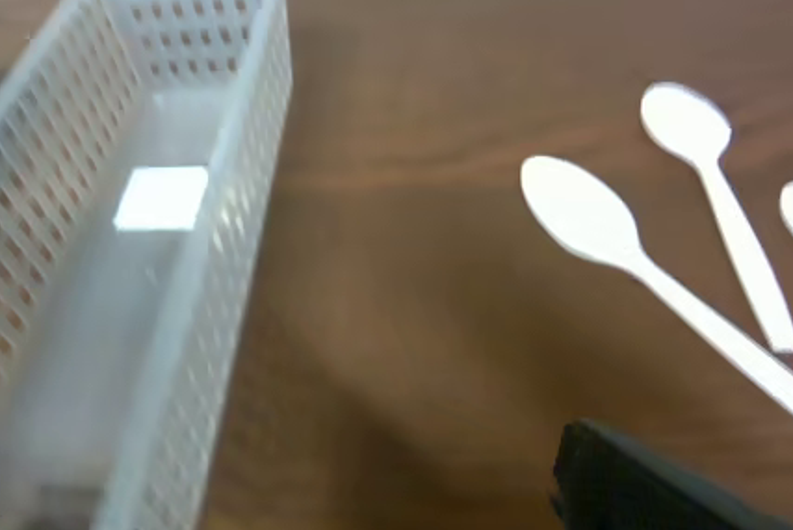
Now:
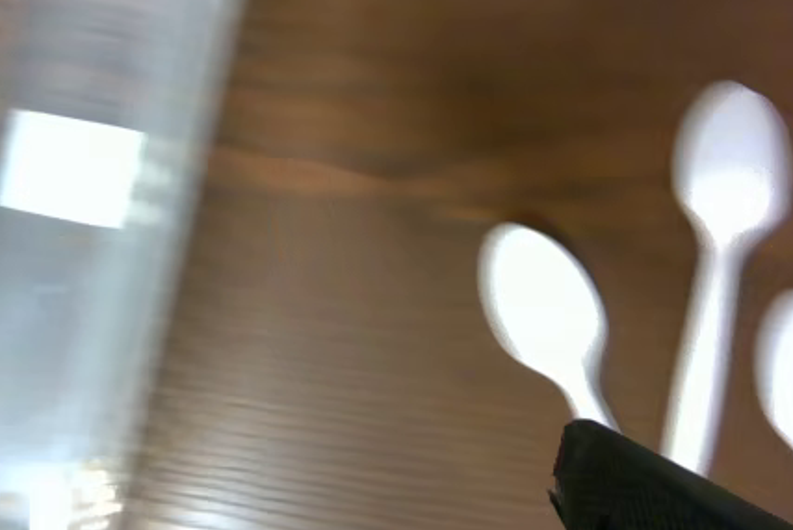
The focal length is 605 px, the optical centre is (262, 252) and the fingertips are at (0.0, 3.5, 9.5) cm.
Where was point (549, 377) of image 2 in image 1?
[613, 264]
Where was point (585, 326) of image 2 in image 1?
[625, 223]
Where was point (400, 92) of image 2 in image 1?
[421, 121]
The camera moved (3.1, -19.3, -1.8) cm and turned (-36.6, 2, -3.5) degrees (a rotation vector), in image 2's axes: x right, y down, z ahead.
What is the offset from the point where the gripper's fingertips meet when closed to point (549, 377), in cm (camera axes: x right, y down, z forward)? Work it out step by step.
Same point in image 1: (613, 264)
Lens distortion: small
Without the rotation = (613, 264) rotated by (36.6, -2, 3.5) degrees = (666, -145)
Disparity in y = -145 - 377 = -522 px
Pixels from centre = -145 - 252 = -397 px
Depth = (focal length * move down - pixels from centre * move ahead) / disparity = (605 * (-19.3) - (-397) * (-1.8)) / (-522) = (-11676.5 - 714.6) / (-522) = -12391.1 / (-522) = 23.7 cm
Right of the camera = (x - centre x) * depth / focal length = (549 - 262) * 23.7 / 605 = 11.2 cm
Down from the camera = (y - centre y) * depth / focal length = (377 - 252) * 23.7 / 605 = 4.9 cm
Offset = (right, down, depth) - fingertips = (11.2, 4.9, 23.7) - (0.0, 3.5, 9.5) = (11.2, 1.4, 14.2) cm
Between the fingers? no
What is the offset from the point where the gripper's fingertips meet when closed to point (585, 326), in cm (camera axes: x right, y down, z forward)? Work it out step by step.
Same point in image 1: (625, 223)
Lens distortion: small
Without the rotation = (625, 223) rotated by (36.6, -2, 3.5) degrees = (704, -205)
Disparity in y = -205 - 326 = -531 px
Pixels from centre = -205 - 252 = -457 px
Depth = (focal length * move down - pixels from centre * move ahead) / disparity = (605 * (-19.3) - (-457) * (-1.8)) / (-531) = (-11676.5 - 822.6) / (-531) = -12499.1 / (-531) = 23.5 cm
Right of the camera ≈ 12.7 cm
Down from the camera ≈ 2.9 cm
Offset = (right, down, depth) - fingertips = (12.7, 2.9, 23.5) - (0.0, 3.5, 9.5) = (12.7, -0.6, 14.0) cm
Between the fingers? no
